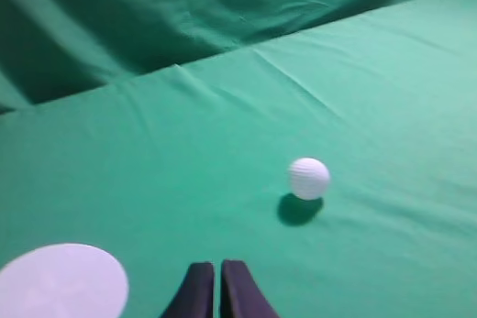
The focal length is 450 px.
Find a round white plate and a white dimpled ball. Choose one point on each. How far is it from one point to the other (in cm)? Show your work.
Round white plate: at (59, 297), depth ≈ 38.1 cm
White dimpled ball: at (309, 174), depth ≈ 41.9 cm
Offset in the image plane ≈ 24.2 cm
Depth offset = 41.9 − 38.1 = 3.8 cm
Straight-line distance = √(offset in the image plane² + depth offset²) = √(24.2² + 3.8²) = 24.5 cm
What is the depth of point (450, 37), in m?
0.701
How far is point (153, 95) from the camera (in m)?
0.680
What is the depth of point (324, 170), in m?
0.426
